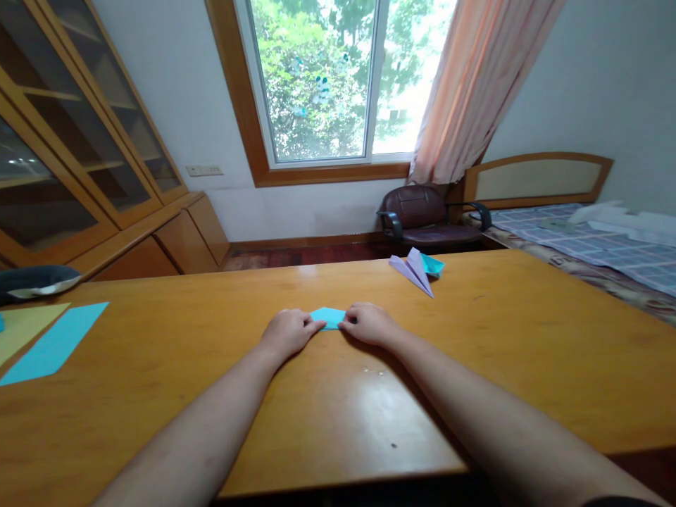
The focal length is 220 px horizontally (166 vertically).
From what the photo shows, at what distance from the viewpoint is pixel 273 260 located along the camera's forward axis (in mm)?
1886

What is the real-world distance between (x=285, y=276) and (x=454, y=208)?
1645mm

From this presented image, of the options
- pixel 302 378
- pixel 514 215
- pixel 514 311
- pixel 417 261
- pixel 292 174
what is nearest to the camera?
pixel 302 378

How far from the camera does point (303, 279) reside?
1.907ft

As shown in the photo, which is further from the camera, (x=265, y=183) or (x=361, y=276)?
(x=265, y=183)

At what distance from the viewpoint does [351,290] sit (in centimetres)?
54.4

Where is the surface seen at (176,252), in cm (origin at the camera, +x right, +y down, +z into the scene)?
(-86.6, -0.7, 107.9)

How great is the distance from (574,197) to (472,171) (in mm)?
938

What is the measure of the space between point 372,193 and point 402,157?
380 mm

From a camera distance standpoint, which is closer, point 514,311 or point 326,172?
point 514,311

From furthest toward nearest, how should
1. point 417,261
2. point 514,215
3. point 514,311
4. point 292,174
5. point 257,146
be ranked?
point 514,215
point 292,174
point 257,146
point 417,261
point 514,311

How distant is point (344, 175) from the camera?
5.435 ft

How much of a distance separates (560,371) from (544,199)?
2.13m

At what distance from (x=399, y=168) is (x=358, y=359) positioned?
5.600 ft

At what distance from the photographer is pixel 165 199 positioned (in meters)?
1.22

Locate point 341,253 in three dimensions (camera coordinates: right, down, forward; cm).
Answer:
(1.8, 0.4, 201.5)

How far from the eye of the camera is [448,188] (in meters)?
1.79

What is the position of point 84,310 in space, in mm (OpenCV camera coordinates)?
(-604, 181, 453)

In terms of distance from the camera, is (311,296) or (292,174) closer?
(311,296)

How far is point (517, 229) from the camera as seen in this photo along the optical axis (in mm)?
1553

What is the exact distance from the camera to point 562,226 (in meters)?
1.54

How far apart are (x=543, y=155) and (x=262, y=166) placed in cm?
190.7

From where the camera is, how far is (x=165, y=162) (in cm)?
129.8
